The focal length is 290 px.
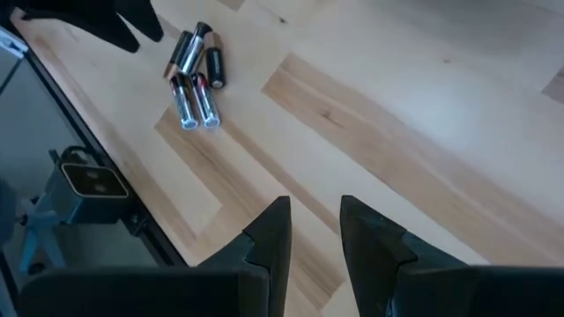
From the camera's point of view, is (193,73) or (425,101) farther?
(193,73)

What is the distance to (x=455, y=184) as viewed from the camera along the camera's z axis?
0.162 metres

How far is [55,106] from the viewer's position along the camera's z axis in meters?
0.344

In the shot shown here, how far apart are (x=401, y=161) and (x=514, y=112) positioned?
0.065 metres

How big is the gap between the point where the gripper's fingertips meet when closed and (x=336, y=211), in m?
0.081

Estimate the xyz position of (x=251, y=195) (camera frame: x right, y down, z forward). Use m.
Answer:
(-0.025, 0.025, 0.213)

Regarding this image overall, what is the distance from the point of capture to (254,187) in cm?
21.4

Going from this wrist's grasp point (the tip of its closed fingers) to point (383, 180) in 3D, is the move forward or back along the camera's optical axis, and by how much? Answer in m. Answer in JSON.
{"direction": "forward", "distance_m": 0.069}

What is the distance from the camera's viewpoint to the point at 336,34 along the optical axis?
8.35 inches

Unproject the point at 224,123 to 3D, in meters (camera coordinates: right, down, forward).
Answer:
(-0.050, -0.031, 0.237)

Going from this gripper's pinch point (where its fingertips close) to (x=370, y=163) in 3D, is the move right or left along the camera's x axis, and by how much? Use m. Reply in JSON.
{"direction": "right", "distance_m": 0.044}

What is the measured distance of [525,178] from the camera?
150 mm

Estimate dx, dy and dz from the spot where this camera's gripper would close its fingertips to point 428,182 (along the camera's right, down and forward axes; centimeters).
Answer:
(7.4, -0.6, 5.9)

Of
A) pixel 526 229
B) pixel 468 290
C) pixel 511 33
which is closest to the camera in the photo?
pixel 468 290

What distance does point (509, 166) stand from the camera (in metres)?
0.154

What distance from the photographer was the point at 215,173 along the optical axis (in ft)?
0.756

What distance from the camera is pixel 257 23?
0.244 meters

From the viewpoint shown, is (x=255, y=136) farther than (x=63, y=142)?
No

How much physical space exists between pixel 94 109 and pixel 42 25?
0.211m

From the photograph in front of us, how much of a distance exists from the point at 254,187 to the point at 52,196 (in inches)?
6.24

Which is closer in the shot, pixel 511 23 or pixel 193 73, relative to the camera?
pixel 511 23

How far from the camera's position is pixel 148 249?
9.49 inches

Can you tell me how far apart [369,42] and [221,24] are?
139 mm

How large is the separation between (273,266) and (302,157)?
14.3 cm

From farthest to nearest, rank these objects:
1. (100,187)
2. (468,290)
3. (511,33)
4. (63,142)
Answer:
(63,142) > (100,187) > (511,33) > (468,290)

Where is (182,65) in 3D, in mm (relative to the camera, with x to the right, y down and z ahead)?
(-90, -85, 251)

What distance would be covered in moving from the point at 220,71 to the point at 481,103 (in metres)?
0.187
